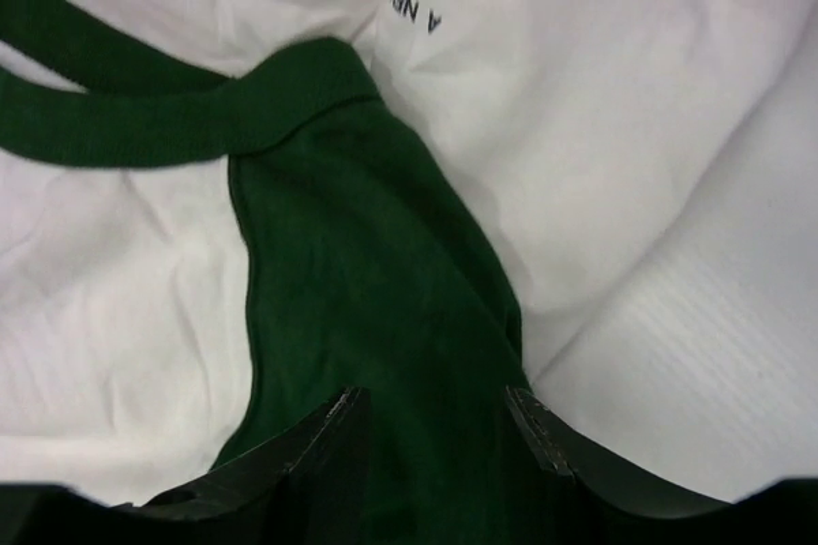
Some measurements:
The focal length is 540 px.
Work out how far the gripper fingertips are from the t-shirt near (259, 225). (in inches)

3.8

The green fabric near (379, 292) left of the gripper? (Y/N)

Y.

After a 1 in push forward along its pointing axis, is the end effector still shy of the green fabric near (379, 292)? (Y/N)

Y.

